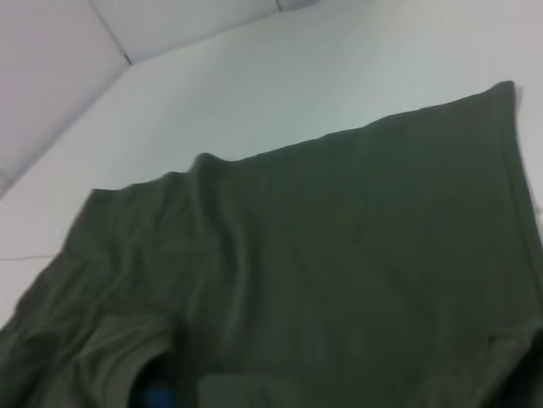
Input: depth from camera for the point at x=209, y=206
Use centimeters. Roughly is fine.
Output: 53 centimeters
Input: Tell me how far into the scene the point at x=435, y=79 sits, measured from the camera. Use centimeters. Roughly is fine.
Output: 53 centimeters
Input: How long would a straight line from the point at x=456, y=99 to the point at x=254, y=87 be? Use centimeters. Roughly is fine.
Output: 33 centimeters
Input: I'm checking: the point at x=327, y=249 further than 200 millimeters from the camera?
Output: Yes
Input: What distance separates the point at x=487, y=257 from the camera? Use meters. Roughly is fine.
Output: 0.33 meters
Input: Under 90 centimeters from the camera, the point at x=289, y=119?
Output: Yes
